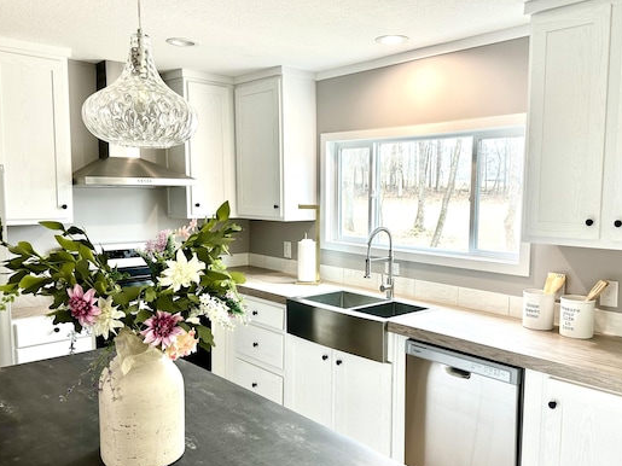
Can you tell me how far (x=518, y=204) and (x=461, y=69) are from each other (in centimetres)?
80

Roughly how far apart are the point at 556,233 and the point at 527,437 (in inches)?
33.2

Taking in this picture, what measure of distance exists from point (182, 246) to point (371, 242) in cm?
221

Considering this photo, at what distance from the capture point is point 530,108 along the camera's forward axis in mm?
2397

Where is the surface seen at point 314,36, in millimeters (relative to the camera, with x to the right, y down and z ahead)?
(21, -1036, 3002)

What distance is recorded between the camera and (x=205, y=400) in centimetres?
177

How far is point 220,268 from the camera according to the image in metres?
1.32

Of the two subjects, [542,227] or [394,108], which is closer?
[542,227]

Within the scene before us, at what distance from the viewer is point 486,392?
2.26 m

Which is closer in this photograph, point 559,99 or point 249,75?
point 559,99

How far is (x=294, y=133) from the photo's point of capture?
3.83 m

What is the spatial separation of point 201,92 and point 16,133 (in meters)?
1.22

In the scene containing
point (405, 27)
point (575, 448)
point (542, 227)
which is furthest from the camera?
point (405, 27)

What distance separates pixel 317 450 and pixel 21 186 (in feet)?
8.78

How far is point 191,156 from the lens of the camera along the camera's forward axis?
3980 mm

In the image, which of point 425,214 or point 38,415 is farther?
point 425,214

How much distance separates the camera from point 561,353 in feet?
7.00

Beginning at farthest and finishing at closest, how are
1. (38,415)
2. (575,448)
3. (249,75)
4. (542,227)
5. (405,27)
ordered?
(249,75) → (405,27) → (542,227) → (575,448) → (38,415)

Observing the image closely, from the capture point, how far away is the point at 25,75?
3317mm

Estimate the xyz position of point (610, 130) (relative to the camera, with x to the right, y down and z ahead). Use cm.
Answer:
(116, -40, 214)

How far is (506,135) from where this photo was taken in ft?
9.48

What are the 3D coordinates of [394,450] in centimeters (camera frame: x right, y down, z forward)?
(40, 104, 263)

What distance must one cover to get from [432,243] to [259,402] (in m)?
1.86
